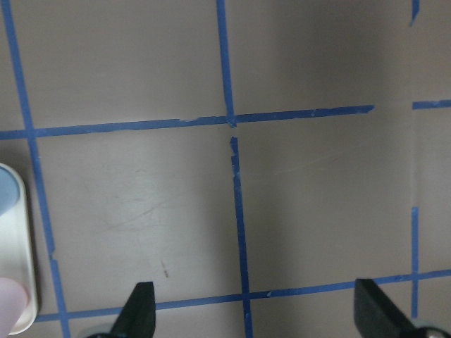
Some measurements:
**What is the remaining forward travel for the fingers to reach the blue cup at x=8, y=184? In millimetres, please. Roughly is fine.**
212 millimetres.

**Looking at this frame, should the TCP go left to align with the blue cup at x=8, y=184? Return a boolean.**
True

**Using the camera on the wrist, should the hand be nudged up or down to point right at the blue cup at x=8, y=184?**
Up.

